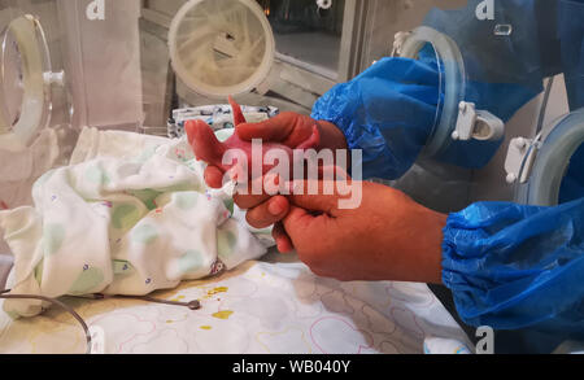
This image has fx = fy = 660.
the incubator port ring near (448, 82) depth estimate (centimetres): 95.2
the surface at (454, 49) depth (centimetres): 93.7
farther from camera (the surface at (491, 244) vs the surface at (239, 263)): surface at (239, 263)
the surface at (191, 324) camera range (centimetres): 80.2
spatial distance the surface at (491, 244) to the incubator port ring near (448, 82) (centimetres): 32.9
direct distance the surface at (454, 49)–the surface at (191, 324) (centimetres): 52.7
